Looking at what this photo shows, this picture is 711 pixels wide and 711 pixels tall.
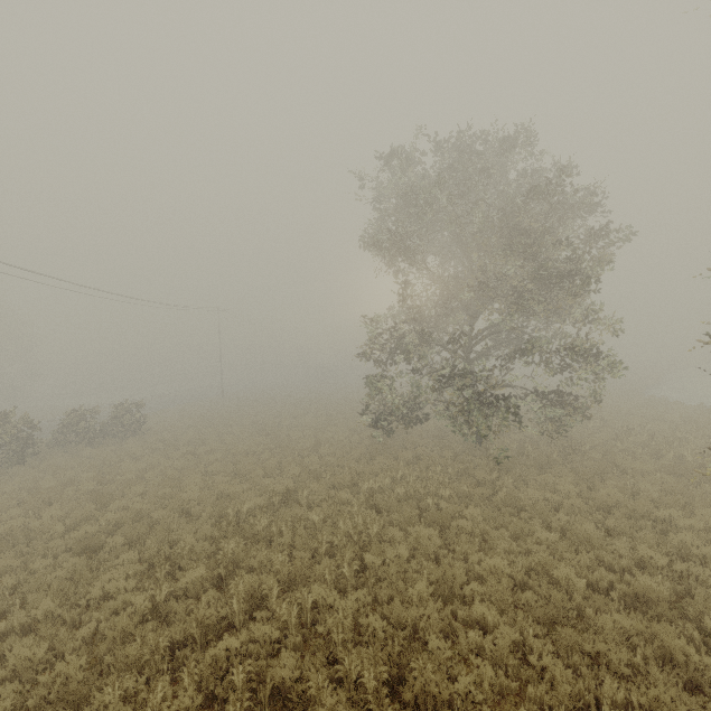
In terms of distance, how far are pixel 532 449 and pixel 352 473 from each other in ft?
26.5

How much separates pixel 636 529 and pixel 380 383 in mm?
9206

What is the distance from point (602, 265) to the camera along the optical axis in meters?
11.9

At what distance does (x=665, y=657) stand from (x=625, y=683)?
0.97 metres

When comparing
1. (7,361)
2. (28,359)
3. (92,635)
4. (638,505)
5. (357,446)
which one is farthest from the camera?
(28,359)

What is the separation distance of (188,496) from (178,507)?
122cm

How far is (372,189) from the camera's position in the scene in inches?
693

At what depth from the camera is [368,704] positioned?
477 centimetres

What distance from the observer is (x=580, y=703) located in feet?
16.2

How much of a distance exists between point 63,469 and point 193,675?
1608 centimetres

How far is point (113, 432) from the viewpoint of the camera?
25210 millimetres

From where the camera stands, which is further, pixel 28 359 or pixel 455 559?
pixel 28 359

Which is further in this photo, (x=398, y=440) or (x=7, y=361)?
(x=7, y=361)

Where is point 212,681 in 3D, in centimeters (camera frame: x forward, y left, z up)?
(547, 220, -501)

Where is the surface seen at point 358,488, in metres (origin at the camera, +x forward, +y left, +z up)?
(13.30, -0.12, -4.99)

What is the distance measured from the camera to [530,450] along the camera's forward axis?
16.1 m

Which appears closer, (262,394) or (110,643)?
(110,643)

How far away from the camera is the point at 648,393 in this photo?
109ft

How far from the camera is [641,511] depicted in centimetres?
994

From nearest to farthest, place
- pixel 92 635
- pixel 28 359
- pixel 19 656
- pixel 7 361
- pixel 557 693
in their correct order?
pixel 557 693 < pixel 19 656 < pixel 92 635 < pixel 7 361 < pixel 28 359

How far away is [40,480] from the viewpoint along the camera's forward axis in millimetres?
16604
